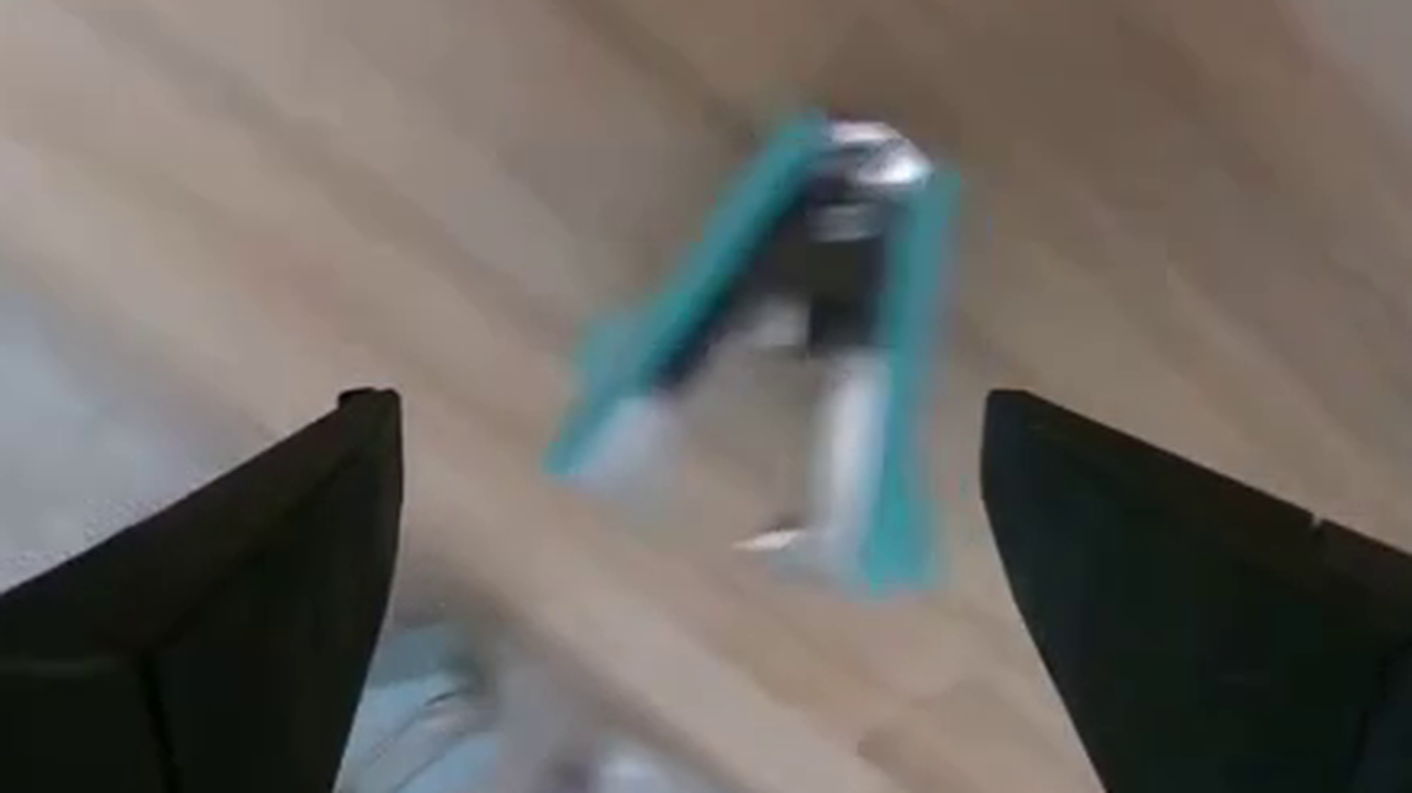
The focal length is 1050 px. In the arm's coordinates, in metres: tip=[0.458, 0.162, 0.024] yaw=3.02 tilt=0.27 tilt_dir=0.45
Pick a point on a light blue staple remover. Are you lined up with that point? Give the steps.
Light blue staple remover: at (817, 253)
Where the gripper would land: (725, 364)
Error right in the picture ~ 0.009 m
Error up in the picture ~ 0.014 m
Picture right, in the arm's axes = (cos(yaw), sin(yaw)) = (cos(3.02), sin(3.02)) = (-0.993, 0.121)
Picture up, in the arm's axes = (-sin(yaw), cos(yaw)) = (-0.121, -0.993)
Move = error right * picture right + error up * picture up = 0.009 * (-0.993, 0.121) + 0.014 * (-0.121, -0.993) = (-0.011, -0.013) m
Target = tip + move = (0.458, 0.162) + (-0.011, -0.013) = (0.447, 0.149) m
Distance to move = sqrt((-0.011)**2 + (-0.013)**2) = 0.017 m
Lined up (within 0.02 m)? 0.017 < 0.02, so yes
